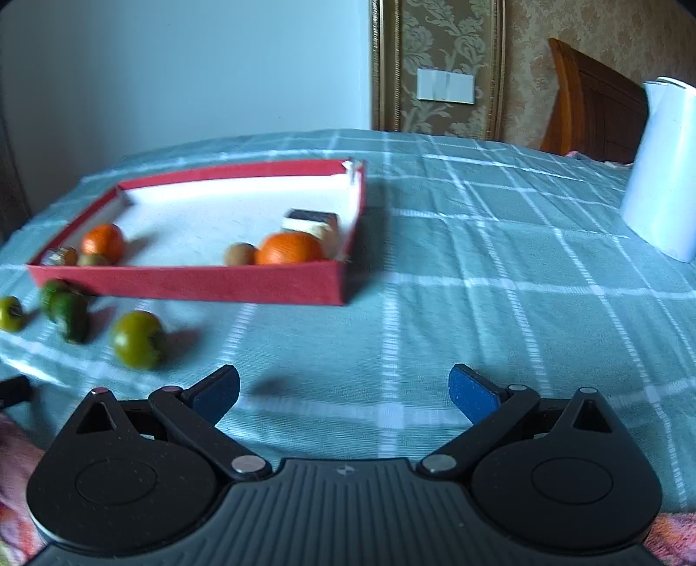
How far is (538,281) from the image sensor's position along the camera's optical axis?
0.725 feet

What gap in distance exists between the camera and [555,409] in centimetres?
7.4

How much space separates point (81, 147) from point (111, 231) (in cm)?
85.3

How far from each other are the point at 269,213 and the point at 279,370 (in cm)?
18.4

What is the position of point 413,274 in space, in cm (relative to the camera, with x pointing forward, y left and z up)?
(22.8, -4.9, 1.1)

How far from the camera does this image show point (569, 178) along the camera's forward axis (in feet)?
1.44

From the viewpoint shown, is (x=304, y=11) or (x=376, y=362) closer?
(x=376, y=362)

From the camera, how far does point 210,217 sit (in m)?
0.30

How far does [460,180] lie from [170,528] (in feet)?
1.40

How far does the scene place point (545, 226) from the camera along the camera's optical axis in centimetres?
29.2

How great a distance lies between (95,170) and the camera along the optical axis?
74.6 centimetres

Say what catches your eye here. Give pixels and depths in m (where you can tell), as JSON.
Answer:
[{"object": "white kettle", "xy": [661, 174]}, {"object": "box", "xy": [196, 283], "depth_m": 0.196}]

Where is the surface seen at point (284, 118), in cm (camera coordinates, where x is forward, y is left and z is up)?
(79.9, 16.7, 47.4)

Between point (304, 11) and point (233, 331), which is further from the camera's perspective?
point (304, 11)

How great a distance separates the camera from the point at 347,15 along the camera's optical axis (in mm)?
634

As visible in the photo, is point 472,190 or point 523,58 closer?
point 472,190

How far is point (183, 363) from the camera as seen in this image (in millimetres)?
169

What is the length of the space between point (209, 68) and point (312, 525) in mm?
959
